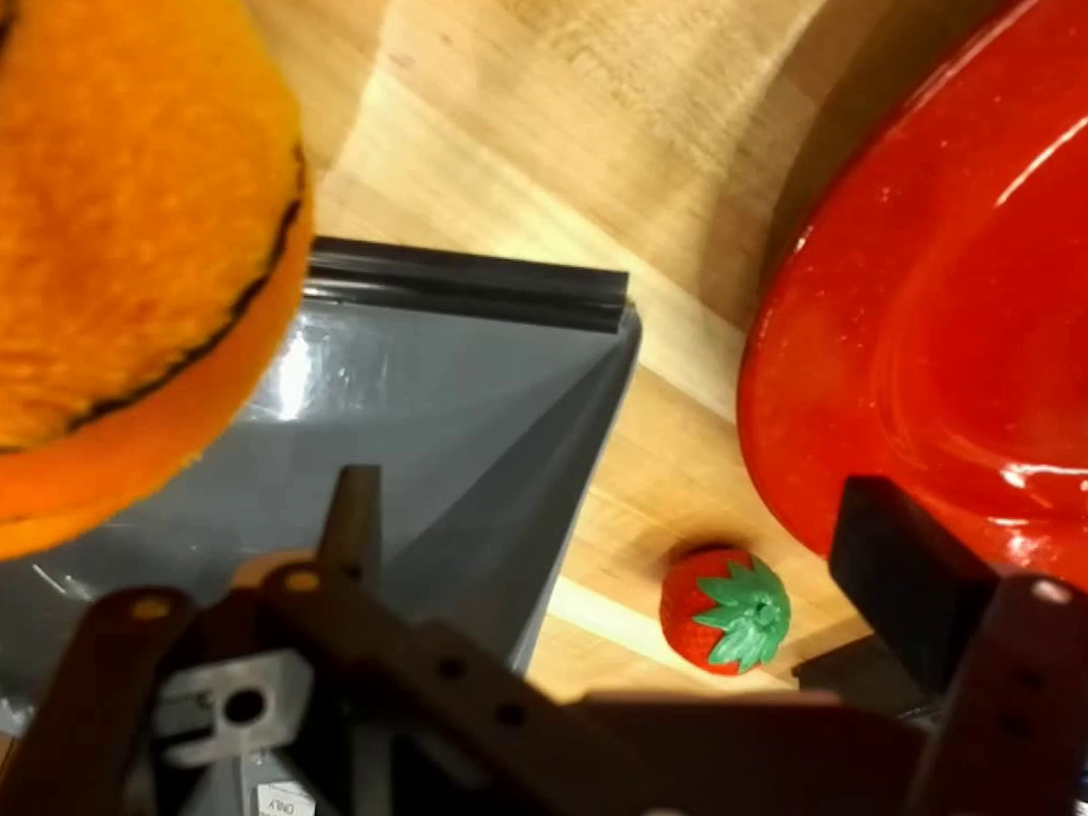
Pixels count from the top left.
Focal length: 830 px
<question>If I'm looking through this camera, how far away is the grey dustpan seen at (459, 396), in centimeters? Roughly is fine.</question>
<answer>24 cm</answer>
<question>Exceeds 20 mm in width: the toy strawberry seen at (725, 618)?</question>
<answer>yes</answer>
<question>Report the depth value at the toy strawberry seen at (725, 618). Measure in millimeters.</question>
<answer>280 mm</answer>
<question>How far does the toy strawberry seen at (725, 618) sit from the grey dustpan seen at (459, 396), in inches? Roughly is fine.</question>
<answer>5 in</answer>
